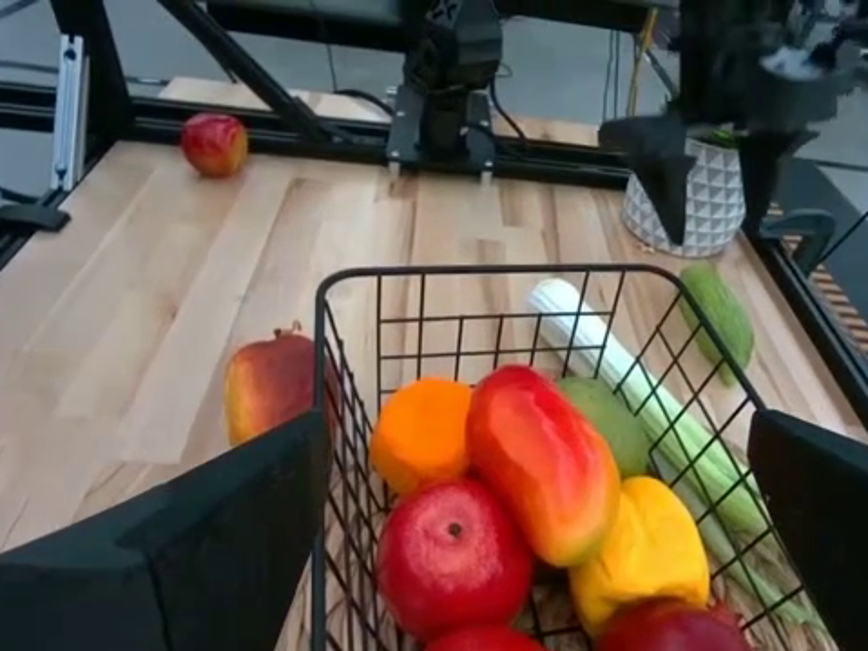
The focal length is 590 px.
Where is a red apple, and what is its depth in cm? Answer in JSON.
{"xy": [214, 136], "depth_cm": 58.6}
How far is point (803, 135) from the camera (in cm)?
43.5
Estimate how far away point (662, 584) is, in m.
0.281
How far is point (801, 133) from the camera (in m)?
0.429
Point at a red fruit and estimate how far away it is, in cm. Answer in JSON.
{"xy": [455, 559], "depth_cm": 27.0}
